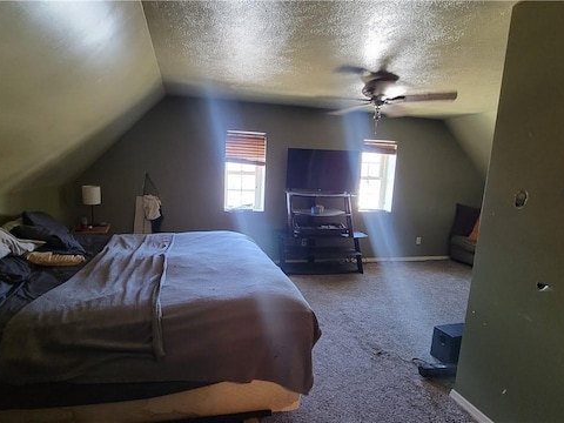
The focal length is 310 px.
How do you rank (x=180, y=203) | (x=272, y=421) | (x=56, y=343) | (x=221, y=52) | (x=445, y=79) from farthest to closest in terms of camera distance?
(x=180, y=203) > (x=445, y=79) > (x=221, y=52) > (x=272, y=421) > (x=56, y=343)

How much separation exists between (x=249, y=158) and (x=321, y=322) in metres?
2.35

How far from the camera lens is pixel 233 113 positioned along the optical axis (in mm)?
3972

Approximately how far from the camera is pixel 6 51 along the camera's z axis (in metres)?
1.07

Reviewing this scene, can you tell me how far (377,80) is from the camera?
2.65 m

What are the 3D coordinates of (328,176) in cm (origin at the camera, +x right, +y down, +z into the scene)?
(62, -48, 434)

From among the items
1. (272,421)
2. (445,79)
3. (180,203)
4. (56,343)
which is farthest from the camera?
(180,203)

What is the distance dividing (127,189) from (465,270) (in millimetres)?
4814

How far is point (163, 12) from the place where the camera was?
1.61 meters

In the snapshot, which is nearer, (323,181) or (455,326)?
(455,326)

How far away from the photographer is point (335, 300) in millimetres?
3309

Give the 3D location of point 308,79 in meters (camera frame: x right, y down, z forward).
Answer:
(0.23, -1.21, 2.84)

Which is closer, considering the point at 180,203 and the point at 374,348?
the point at 374,348

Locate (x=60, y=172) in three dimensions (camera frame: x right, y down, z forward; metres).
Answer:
(-2.26, -0.40, 2.92)

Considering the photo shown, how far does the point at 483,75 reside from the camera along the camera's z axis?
9.04 feet

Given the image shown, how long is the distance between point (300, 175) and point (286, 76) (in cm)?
165

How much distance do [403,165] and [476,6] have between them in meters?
3.32

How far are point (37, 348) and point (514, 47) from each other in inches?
107

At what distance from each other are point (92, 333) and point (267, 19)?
1.82 meters

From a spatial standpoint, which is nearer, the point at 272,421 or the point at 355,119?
the point at 272,421

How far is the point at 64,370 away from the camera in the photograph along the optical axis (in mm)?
1274

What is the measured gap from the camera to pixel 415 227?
506 cm

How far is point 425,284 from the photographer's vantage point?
400 cm
